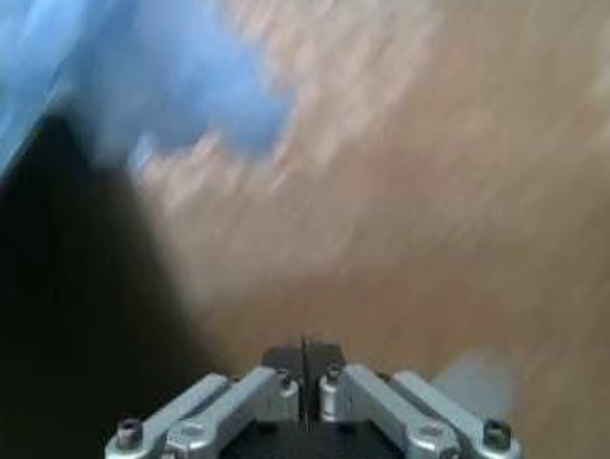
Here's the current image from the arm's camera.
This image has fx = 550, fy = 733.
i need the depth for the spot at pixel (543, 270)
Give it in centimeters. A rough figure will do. 45cm
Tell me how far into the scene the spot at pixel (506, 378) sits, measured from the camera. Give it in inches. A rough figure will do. 16in
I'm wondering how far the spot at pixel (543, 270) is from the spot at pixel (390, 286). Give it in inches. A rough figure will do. 5in
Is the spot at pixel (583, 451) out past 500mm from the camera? no
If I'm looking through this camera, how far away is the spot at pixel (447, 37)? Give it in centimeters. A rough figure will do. 62cm
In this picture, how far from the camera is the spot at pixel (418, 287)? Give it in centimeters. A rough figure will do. 47cm
